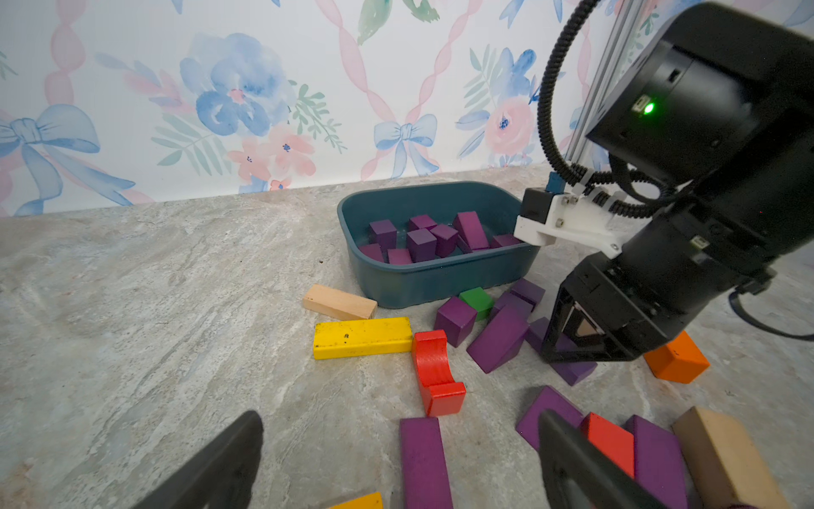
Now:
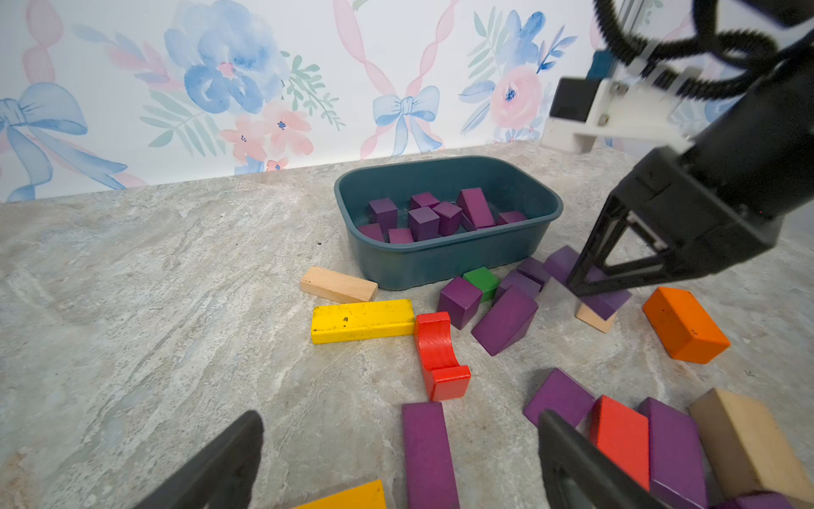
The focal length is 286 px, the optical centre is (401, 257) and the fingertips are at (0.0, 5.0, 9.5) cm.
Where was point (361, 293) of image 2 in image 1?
[361, 311]
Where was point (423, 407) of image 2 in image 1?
[420, 422]
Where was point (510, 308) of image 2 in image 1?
[503, 327]
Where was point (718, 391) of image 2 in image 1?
[698, 409]
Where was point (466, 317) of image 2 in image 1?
[462, 335]
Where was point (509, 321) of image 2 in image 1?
[503, 340]
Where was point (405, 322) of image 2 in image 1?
[404, 339]
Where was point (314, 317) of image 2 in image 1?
[316, 334]
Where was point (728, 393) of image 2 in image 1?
[707, 412]
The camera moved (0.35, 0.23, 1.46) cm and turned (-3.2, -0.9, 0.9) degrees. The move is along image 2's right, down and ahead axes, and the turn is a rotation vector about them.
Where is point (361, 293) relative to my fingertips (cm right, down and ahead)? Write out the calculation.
In image 1: (361, 311)
Lens distortion: small
Without the rotation = (361, 311) rotated by (3.2, 0.9, -0.9) degrees = (367, 295)
Parallax in x = 367 − 361 = 6 px, too small to triangulate
Depth by eye ≈ 27.3 cm
Right of the camera ≈ -3.9 cm
Down from the camera ≈ 3.2 cm
Offset = (right, down, depth) − fingertips = (-3.9, 3.2, 27.3) − (0.0, 5.0, 9.5) = (-3.9, -1.8, 17.8) cm
Would closing now pinch that exact spot? no
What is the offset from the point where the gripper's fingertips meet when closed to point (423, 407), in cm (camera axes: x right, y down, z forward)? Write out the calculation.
In image 1: (420, 422)
Lens distortion: small
Without the rotation = (420, 422) rotated by (3.2, 0.9, -0.9) degrees = (426, 401)
Parallax in y = 401 − 407 = -6 px, too small to triangulate
Depth by eye ≈ 19.6 cm
Right of the camera ≈ 1.5 cm
Down from the camera ≈ 9.6 cm
Offset = (right, down, depth) − fingertips = (1.5, 9.6, 19.6) − (0.0, 5.0, 9.5) = (1.5, 4.6, 10.1) cm
Would closing now pinch that exact spot? no
